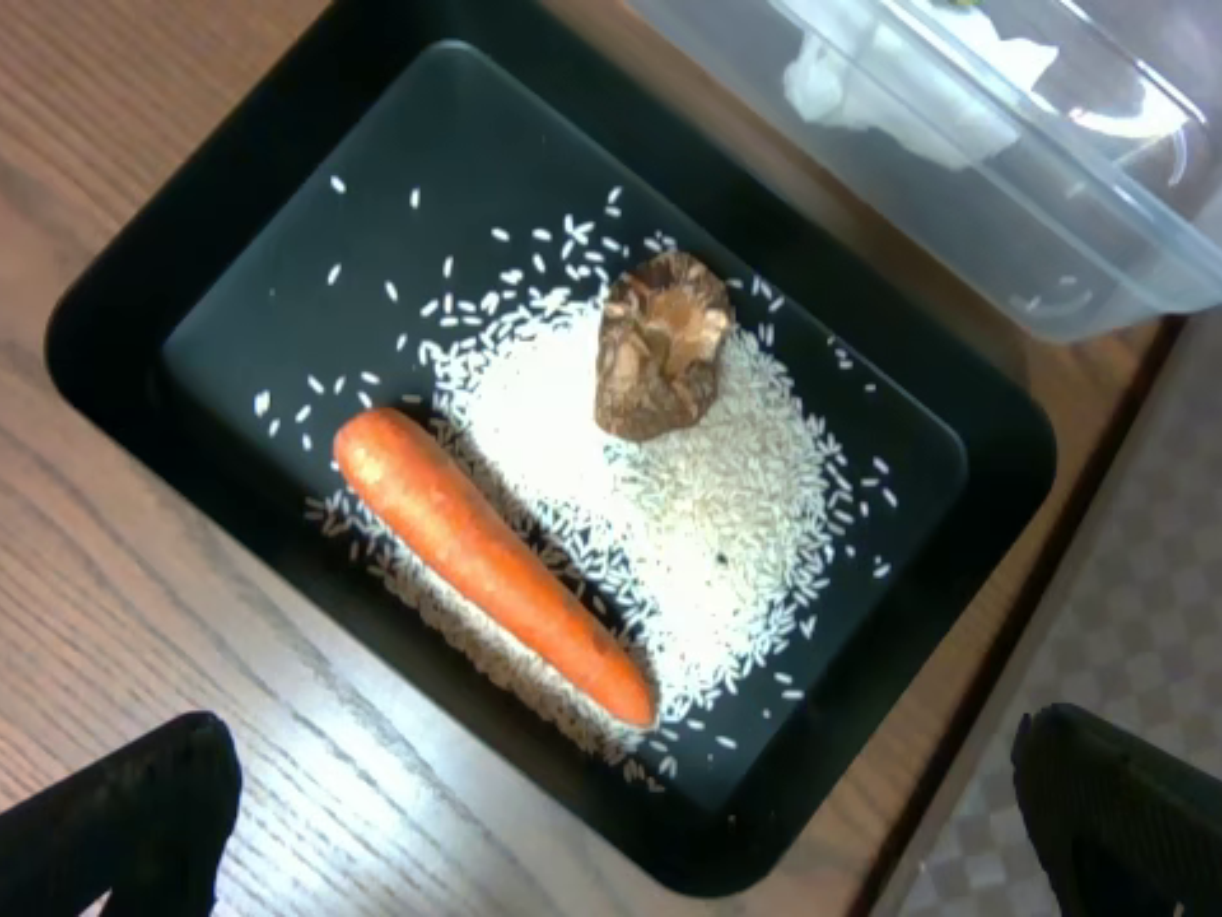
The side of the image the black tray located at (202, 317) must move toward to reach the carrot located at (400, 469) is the right.
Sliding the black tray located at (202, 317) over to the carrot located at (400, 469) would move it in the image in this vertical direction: down.
